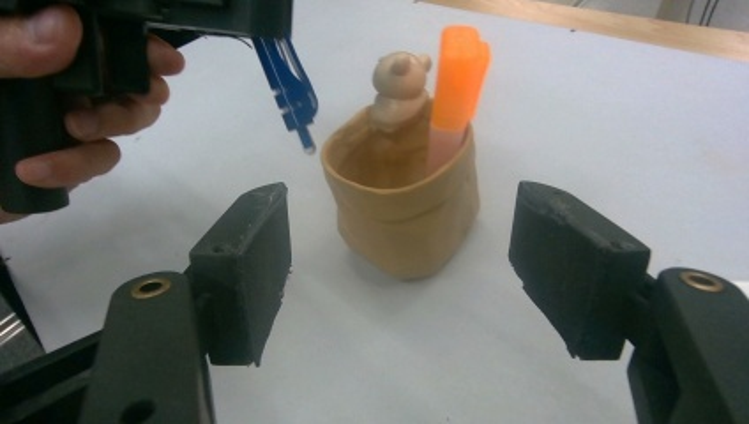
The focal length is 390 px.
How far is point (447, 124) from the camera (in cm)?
16.7
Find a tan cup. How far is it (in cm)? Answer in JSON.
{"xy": [407, 211], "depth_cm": 17.3}
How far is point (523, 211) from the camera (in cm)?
9.3
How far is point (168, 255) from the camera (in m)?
0.259
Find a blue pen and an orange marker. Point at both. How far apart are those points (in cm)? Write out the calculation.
Blue pen: pixel (290, 83), depth ~ 15.1 cm
Orange marker: pixel (463, 50), depth ~ 14.6 cm
Gap in the image plane ~ 6.8 cm
Depth gap = 15.1 - 14.6 = 0.5 cm
Straight-line distance = sqrt(gap in the image plane**2 + depth gap**2) = sqrt(6.8**2 + 0.5**2) = 6.8 cm
